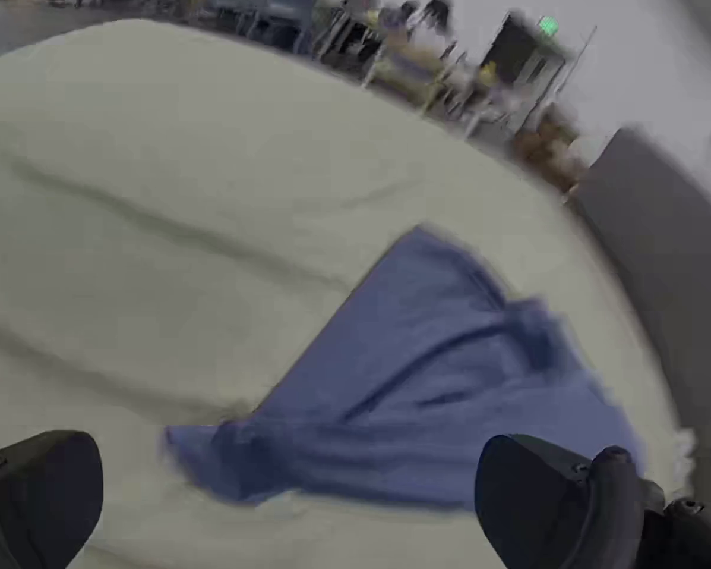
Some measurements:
the point at (309, 449) depth (inches): 9.0
far object the point at (173, 28) vs the point at (202, 496): point at (173, 28)
deeper object, the point at (276, 182) vs the point at (557, 185): point at (557, 185)
the point at (397, 206) vs the point at (291, 352) nearer: point at (291, 352)
